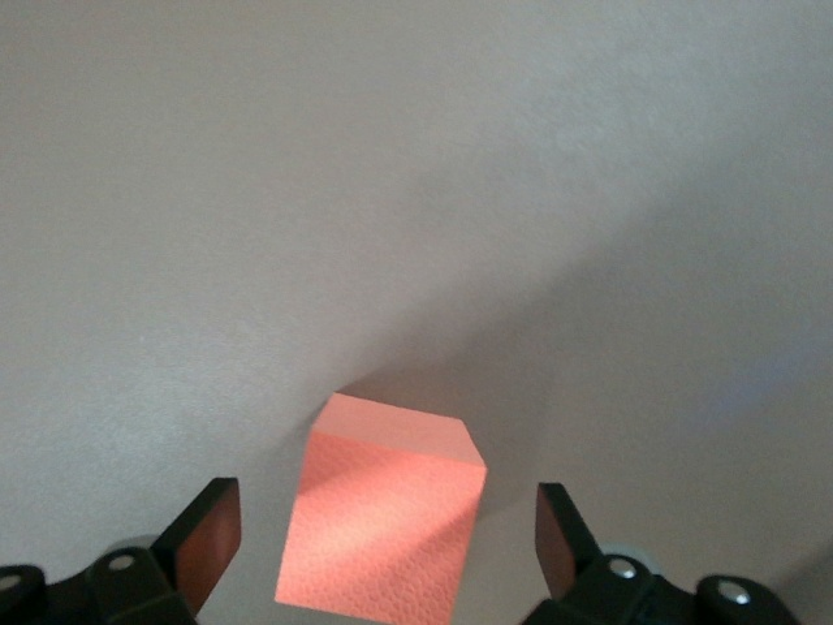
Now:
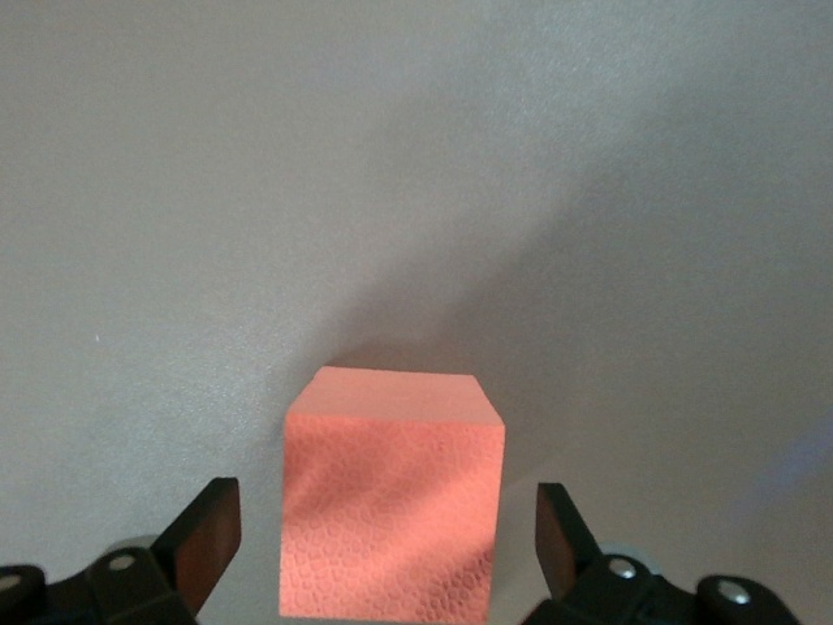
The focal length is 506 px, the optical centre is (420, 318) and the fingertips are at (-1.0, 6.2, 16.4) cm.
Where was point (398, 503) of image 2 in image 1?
[390, 519]
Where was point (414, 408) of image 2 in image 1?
[413, 440]
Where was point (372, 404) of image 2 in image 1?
[378, 432]
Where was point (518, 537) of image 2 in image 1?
[483, 562]
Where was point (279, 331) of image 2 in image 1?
[303, 355]
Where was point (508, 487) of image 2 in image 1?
[482, 520]
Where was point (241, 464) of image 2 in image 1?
[248, 467]
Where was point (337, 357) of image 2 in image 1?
[348, 385]
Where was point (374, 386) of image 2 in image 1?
[378, 416]
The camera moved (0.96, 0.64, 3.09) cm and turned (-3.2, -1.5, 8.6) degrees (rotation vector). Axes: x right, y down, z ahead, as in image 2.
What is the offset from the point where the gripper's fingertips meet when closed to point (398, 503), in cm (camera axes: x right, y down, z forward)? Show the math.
Match in image 1: (390, 519)
Lens distortion: small
Without the rotation = (390, 519) rotated by (3.2, 1.5, -8.6) degrees = (431, 488)
Disparity in x = 431 − 398 = 33 px
Pixels from centre = 431 − 420 = 11 px
Depth = (focal length × move right − pixels from centre × move ahead) ÷ disparity = (506 × 0.96 − 11 × 3.09) ÷ 33 = (485.76 − 33.99) ÷ 33 = 451.77 ÷ 33 = 13.7 cm
Right of the camera = (x − centre x) × depth ÷ focal length = (398 − 420) × 13.7 ÷ 506 = -0.6 cm
Down from the camera = (y − centre y) × depth ÷ focal length = (503 − 318) × 13.7 ÷ 506 = 5.0 cm
Offset = (right, down, depth) − fingertips = (-0.6, 5.0, 13.7) − (-1.0, 6.2, 16.4) = (0.4, -1.2, -2.7) cm
Between the fingers? maybe
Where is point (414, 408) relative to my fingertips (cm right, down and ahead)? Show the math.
Match in image 1: (413, 440)
Lens distortion: small
Without the rotation = (413, 440) rotated by (3.2, 1.5, -8.6) degrees = (442, 409)
Disparity in x = 442 − 414 = 28 px
Pixels from centre = 442 − 420 = 22 px
Depth = (focal length × move right − pixels from centre × move ahead) ÷ disparity = (506 × 0.96 − 22 × 3.09) ÷ 28 = (485.76 − 67.98) ÷ 28 = 417.78 ÷ 28 = 14.9 cm
Right of the camera = (x − centre x) × depth ÷ focal length = (414 − 420) × 14.9 ÷ 506 = -0.2 cm
Down from the camera = (y − centre y) × depth ÷ focal length = (408 − 318) × 14.9 ÷ 506 = 2.7 cm
Offset = (right, down, depth) − fingertips = (-0.2, 2.7, 14.9) − (-1.0, 6.2, 16.4) = (0.8, -3.5, -1.5) cm
Between the fingers? no
